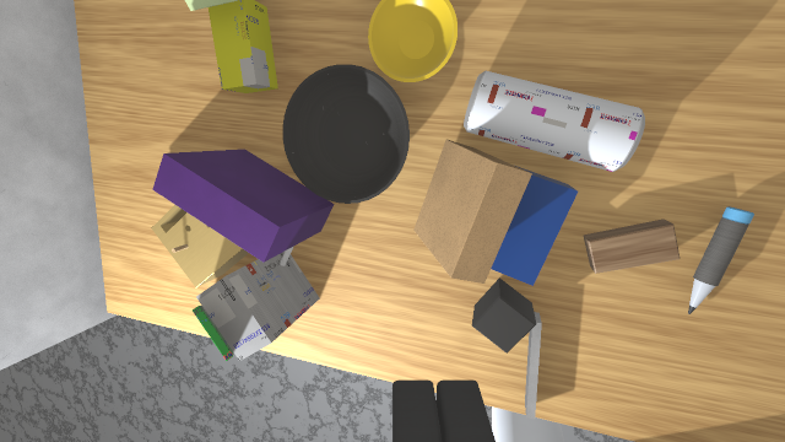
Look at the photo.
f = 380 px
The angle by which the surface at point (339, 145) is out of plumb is 90 deg.
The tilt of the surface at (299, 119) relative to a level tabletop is 56 deg.
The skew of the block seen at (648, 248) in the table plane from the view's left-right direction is 17 deg.
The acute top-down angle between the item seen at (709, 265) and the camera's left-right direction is 77 deg.
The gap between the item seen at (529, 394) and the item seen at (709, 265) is 13 centimetres.
